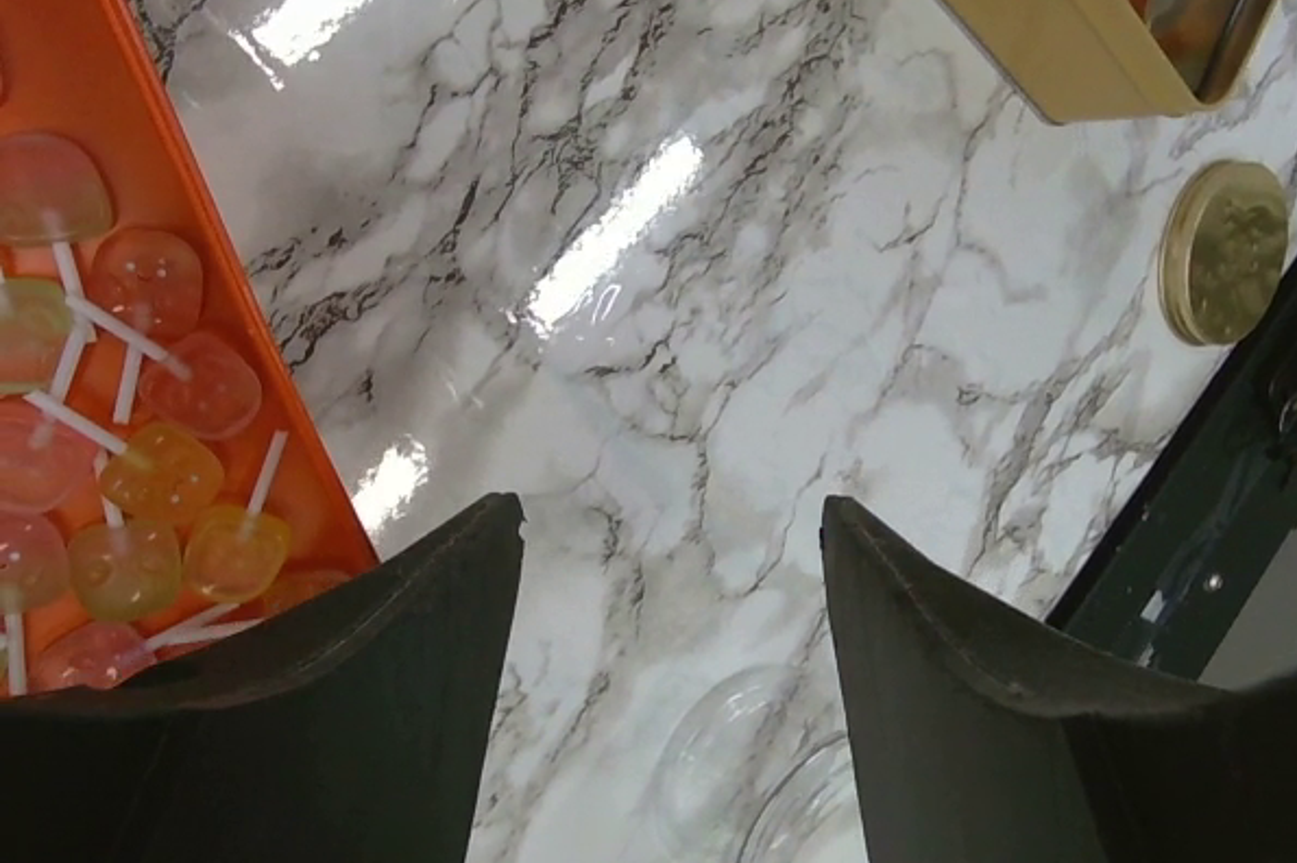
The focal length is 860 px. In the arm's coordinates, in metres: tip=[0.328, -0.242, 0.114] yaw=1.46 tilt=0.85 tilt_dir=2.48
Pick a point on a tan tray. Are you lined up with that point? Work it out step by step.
Tan tray: pixel (1027, 20)
Where the gripper would land if it went straight down: (498, 425)
Offset right in the picture ≈ 0.168 m
Offset up in the picture ≈ 0.118 m
Picture right, in the arm's axes = (cos(yaw), sin(yaw)) = (cos(1.46), sin(1.46)) = (0.111, 0.994)
Picture up, in the arm's axes = (-sin(yaw), cos(yaw)) = (-0.994, 0.111)
Move = offset right × picture right + offset up × picture up = 0.168 × (0.111, 0.994) + 0.118 × (-0.994, 0.111) = (-0.099, 0.180) m
New position = tip + move = (0.328, -0.242) + (-0.099, 0.180) = (0.229, -0.062) m
Length of the move = √((-0.099)² + 0.180²) = 0.205 m
Lined up (within 0.02 m)? 0.205 ≥ 0.02, so no
